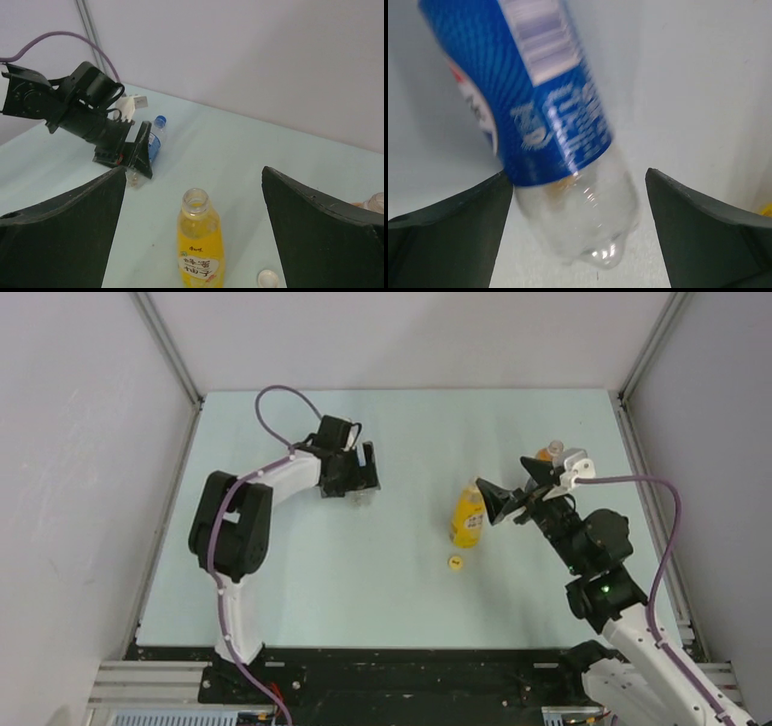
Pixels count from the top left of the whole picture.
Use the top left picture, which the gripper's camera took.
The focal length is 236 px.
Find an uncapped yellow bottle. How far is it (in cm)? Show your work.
Location: (199, 252)
Edge pixels: (176, 239), (222, 237)
Apparent span = √((222 − 176)² + (239 − 237)²) = 46 px
Real span ≈ 5.4 cm
Depth = focal length × real span / apparent span = 236 × 5.4 / 46 = 27.7 cm
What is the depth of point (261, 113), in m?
0.67
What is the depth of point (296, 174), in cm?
51.8
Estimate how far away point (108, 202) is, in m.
0.12
